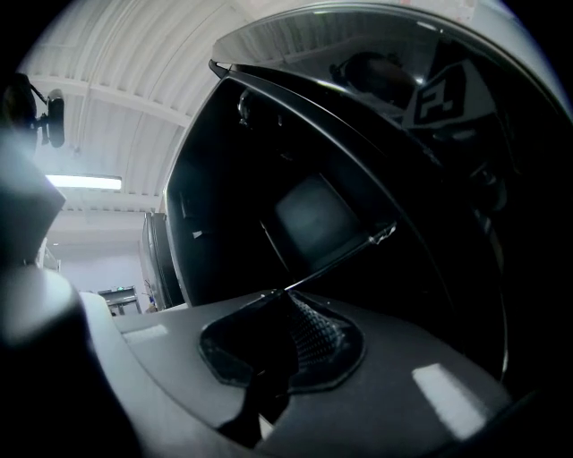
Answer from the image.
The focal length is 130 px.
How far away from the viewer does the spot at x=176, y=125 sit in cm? 127.6
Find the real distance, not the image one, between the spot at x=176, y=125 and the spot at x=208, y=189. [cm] 202.7
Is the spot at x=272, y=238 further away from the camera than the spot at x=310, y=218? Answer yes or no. yes
